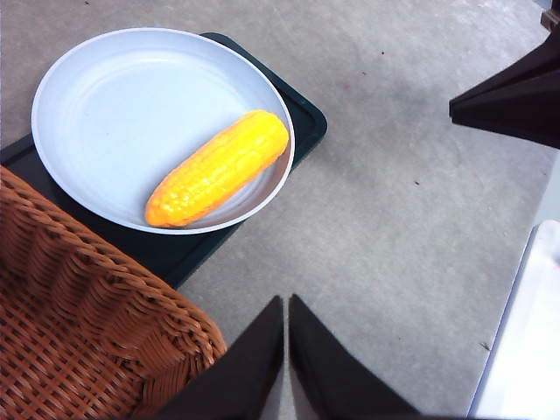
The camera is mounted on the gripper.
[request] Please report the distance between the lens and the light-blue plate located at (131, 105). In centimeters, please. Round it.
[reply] 35 cm.
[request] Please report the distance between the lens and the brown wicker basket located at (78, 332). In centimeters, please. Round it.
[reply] 25 cm.
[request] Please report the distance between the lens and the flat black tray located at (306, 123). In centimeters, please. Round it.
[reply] 40 cm.
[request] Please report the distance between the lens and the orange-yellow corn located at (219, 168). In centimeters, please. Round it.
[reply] 30 cm.
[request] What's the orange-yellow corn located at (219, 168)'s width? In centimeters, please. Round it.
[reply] 5 cm.
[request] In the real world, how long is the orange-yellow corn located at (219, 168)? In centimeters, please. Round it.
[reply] 14 cm.
